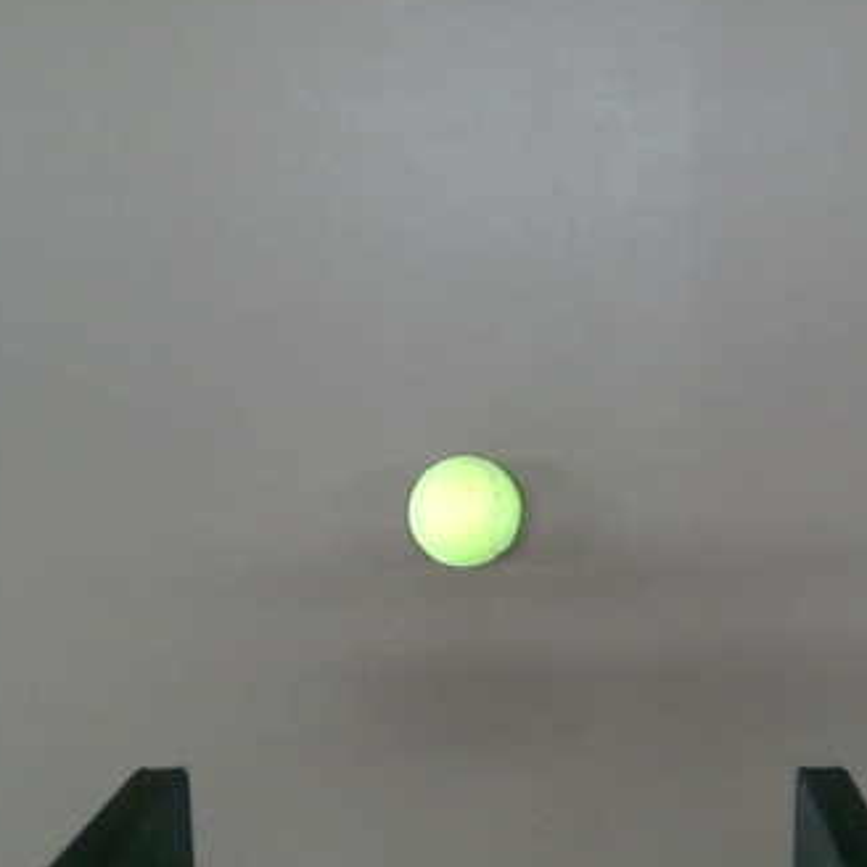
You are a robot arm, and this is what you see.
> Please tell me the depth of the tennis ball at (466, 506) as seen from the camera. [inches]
23.3in
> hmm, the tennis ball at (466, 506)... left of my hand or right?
left
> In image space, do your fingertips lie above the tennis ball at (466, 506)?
no
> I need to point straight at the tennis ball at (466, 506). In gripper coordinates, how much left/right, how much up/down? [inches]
left 1.8in / down 1.5in
